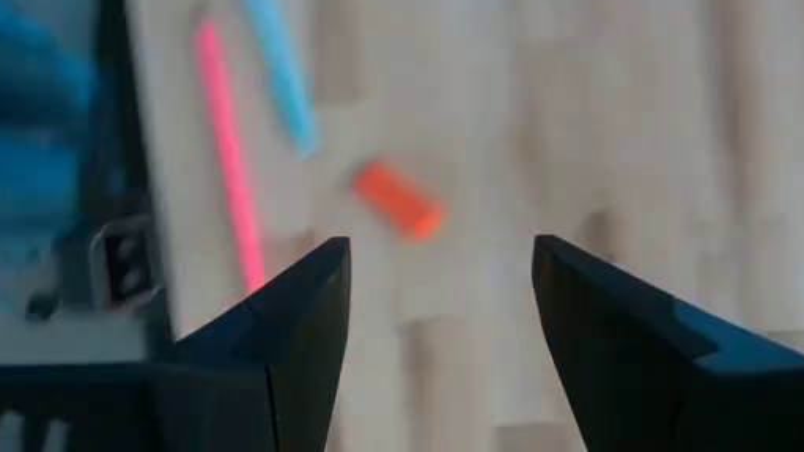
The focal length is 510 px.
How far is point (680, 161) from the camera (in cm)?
26.7
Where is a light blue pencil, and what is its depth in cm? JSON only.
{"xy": [268, 27], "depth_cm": 29.1}
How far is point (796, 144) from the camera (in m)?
0.259
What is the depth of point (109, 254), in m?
0.263
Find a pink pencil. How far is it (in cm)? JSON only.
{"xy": [225, 155], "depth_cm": 29.5}
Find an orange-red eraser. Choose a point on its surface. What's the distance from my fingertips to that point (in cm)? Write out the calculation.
Where the fingertips would meet: at (450, 257), depth ≈ 10.9 cm
Orange-red eraser: at (397, 197), depth ≈ 28.2 cm
Ahead = object depth - fingertip depth = 28.2 - 10.9 = 17.3 cm
Right of the fingertips ≈ -1.2 cm
Down from the fingertips ≈ -0.3 cm
Total distance = √(ahead² + right² + down²) = √(17.3² + (-1.2)² + (-0.3)²) = 17.3 cm
